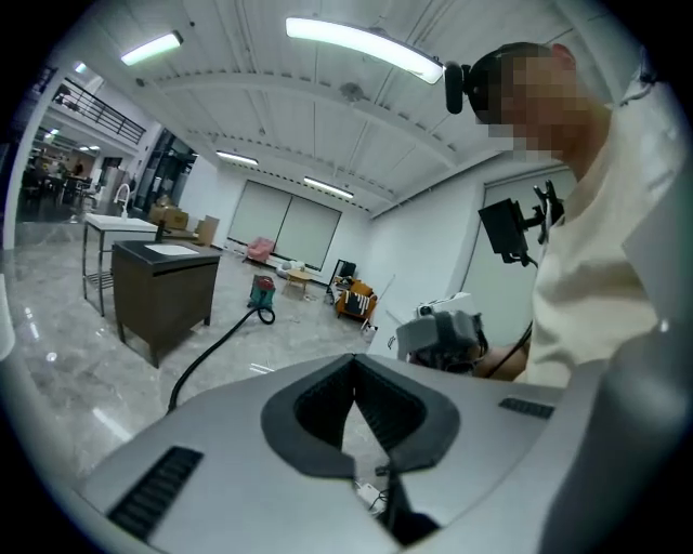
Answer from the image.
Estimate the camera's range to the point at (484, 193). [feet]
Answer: 4.9
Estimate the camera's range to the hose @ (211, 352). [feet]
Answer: 3.4
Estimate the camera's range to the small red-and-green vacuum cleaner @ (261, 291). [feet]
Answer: 7.0
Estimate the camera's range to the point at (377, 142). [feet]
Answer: 6.6
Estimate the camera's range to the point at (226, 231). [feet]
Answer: 15.0
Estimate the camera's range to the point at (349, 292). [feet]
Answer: 9.6
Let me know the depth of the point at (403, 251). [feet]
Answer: 9.0
